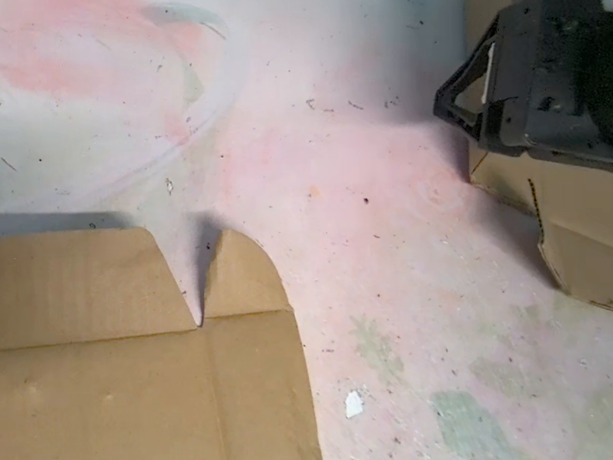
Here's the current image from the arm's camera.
Question: How far is the point at 206,408 from me, looking through this camera?
Answer: Approx. 24.4 centimeters

Question: I'd like the distance from the camera to the point at 569,362.
Answer: Approx. 36.2 centimeters

Question: i need the depth for the point at 115,135
Answer: Approx. 26.3 centimeters

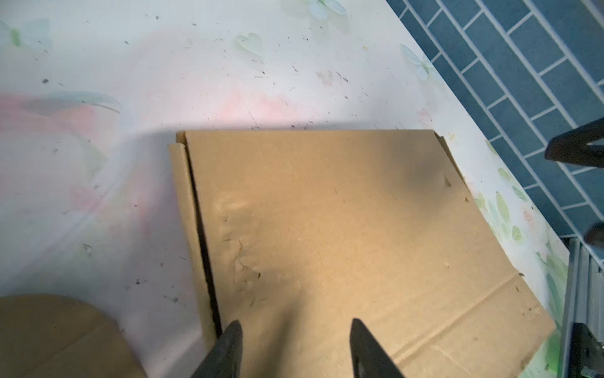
Question: How far is the point at 459,133 from me, looking through this camera?
Answer: Approx. 39.5 centimeters

Question: I'd like the distance from the camera to the point at 376,51.
Answer: Approx. 37.0 centimeters

Question: i need the depth for the point at 220,78
Answer: Approx. 22.1 centimeters

